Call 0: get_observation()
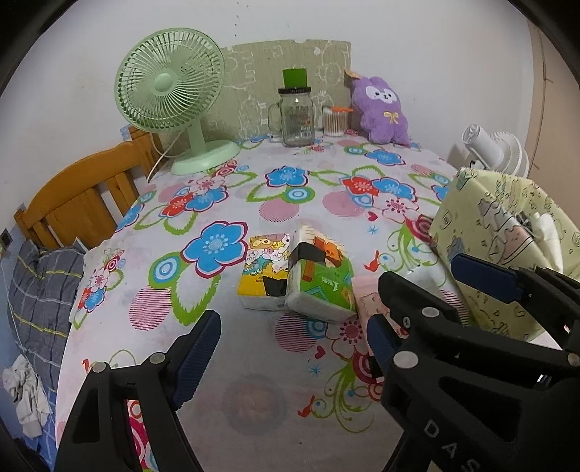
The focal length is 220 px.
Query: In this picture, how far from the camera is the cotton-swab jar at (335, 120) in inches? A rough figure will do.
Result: That's 19 inches.
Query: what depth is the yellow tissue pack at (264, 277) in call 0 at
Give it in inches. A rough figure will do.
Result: About 7 inches.
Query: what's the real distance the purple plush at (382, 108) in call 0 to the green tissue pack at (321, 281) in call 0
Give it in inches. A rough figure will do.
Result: I get 20 inches.
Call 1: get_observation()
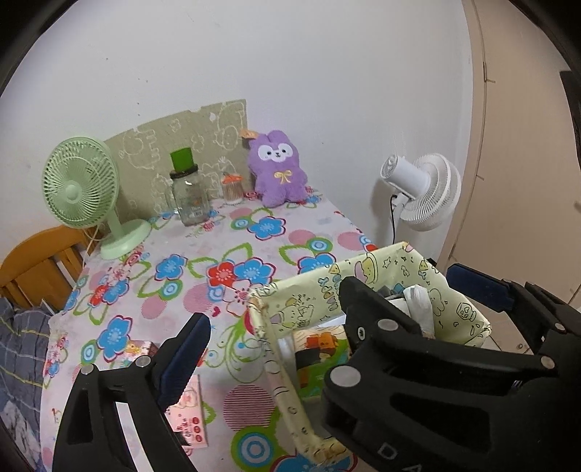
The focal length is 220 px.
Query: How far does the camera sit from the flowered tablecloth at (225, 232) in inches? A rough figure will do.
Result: Somewhere near 19 inches.
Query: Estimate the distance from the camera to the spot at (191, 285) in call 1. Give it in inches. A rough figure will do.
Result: Depth: 14 inches.
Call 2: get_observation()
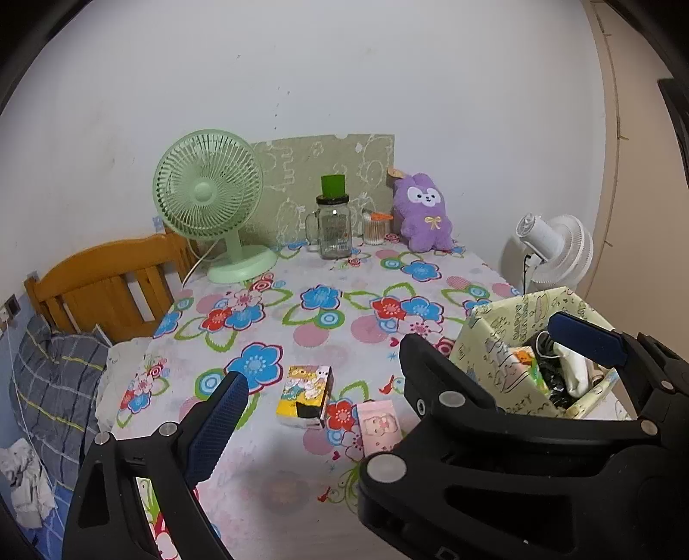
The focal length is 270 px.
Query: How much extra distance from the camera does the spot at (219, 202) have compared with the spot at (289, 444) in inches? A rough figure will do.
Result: by 6 inches
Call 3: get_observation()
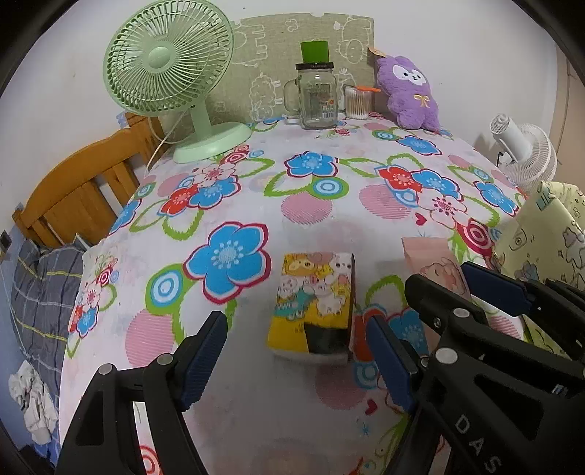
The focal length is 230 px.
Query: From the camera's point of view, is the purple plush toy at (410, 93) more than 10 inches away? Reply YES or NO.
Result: YES
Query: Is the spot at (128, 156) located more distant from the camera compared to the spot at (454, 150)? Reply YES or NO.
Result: YES
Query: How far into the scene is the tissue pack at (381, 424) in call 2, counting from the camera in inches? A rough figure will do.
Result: I'd estimate 10 inches.
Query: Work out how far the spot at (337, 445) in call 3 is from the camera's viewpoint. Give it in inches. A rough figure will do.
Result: About 4 inches from the camera.
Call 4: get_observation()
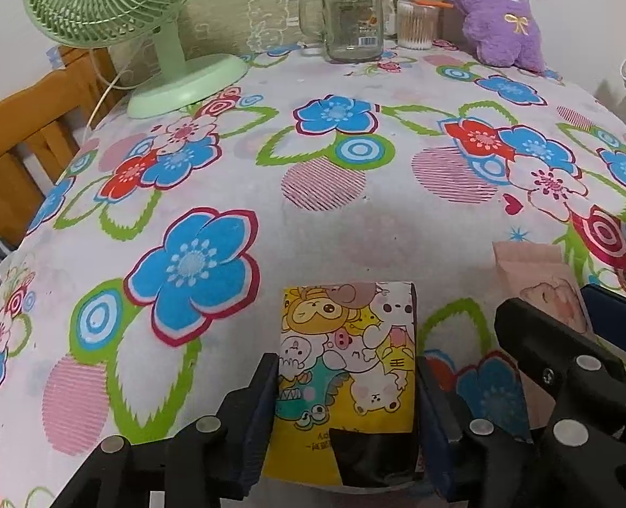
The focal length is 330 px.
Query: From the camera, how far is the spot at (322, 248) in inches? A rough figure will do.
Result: Looks like 7 inches.
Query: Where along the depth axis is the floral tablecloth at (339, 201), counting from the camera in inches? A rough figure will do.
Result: 8 inches or so.
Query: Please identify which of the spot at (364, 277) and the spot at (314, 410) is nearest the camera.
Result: The spot at (314, 410), by the look of it.
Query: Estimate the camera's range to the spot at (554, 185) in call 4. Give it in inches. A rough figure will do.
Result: Somewhere near 7 inches.
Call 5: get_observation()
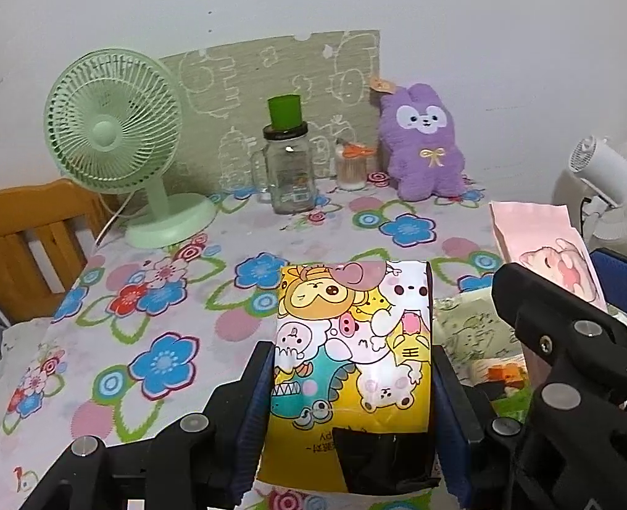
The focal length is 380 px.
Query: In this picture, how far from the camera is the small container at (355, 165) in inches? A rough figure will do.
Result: The small container at (355, 165) sits about 25 inches away.
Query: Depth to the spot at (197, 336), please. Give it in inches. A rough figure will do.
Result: Depth: 16 inches.
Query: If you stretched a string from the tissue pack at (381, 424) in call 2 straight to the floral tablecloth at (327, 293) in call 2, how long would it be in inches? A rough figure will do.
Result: They're about 11 inches apart.
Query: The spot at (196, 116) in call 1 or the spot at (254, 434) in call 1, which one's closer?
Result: The nearer one is the spot at (254, 434) in call 1.
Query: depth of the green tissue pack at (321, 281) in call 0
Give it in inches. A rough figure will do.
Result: Roughly 6 inches from the viewpoint.
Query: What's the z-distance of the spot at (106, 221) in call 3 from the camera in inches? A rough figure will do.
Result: Somewhere near 22 inches.
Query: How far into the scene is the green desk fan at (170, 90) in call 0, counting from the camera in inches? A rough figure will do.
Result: Maybe 10 inches.
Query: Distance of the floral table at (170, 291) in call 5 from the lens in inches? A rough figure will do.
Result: 19 inches or so.
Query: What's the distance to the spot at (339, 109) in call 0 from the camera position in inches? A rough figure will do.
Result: It's roughly 18 inches from the lens.
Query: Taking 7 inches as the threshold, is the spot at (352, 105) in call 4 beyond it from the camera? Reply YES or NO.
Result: YES
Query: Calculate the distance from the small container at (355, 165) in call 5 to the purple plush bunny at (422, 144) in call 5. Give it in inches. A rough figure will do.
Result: Looks like 5 inches.
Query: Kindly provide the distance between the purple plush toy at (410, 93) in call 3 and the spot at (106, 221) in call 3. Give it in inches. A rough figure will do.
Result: My estimate is 38 inches.
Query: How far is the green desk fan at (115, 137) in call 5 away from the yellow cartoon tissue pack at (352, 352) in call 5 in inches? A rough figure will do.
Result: Somewhere around 18 inches.
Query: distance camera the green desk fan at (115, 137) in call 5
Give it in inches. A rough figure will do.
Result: Maybe 17 inches.
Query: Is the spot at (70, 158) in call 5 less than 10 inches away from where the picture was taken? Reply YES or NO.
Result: NO
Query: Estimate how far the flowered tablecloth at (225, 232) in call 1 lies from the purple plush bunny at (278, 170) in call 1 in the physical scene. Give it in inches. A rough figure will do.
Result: I'd say 8 inches.
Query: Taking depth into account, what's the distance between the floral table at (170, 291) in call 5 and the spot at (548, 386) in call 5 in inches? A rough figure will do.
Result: I get 19 inches.
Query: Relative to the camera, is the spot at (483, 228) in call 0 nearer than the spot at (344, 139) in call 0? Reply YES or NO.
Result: YES
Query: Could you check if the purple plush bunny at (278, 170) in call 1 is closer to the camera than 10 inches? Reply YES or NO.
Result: NO
